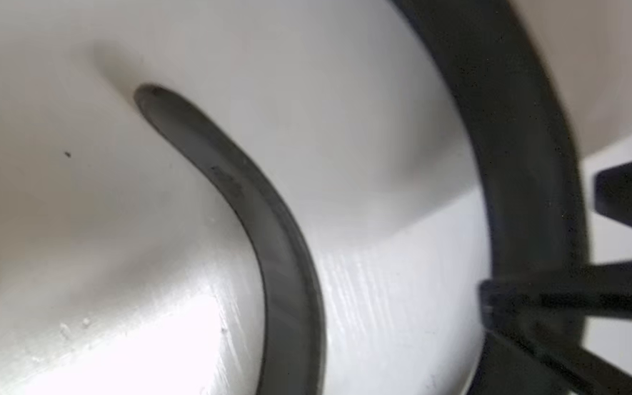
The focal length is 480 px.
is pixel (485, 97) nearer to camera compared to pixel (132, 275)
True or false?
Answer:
False.
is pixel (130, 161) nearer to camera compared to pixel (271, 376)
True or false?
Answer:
True.
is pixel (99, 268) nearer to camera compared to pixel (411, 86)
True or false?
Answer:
True.
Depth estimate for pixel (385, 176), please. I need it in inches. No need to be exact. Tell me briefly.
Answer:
I'd say 7 inches.
